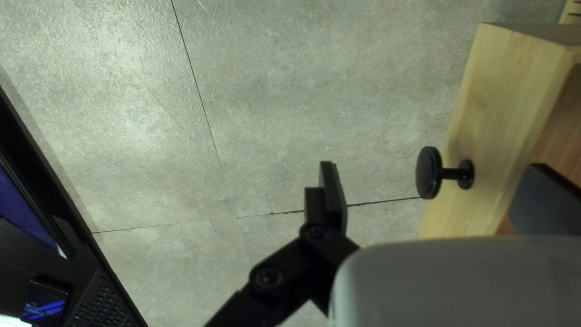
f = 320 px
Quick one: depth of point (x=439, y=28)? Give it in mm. 256 mm
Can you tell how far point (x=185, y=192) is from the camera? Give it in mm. 339 mm
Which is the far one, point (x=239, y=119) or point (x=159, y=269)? point (x=159, y=269)
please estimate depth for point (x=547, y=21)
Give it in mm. 253 mm
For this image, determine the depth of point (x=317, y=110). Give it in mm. 292 mm
